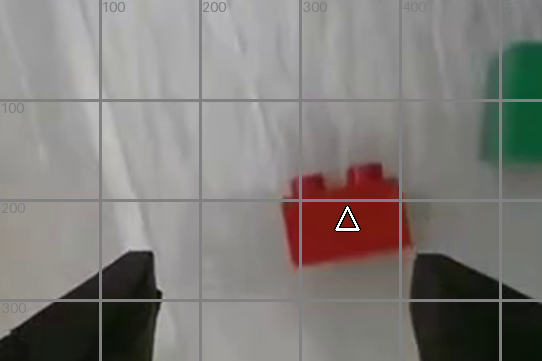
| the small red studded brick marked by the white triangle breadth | 2.1cm |
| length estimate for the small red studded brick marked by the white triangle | 3.2cm |
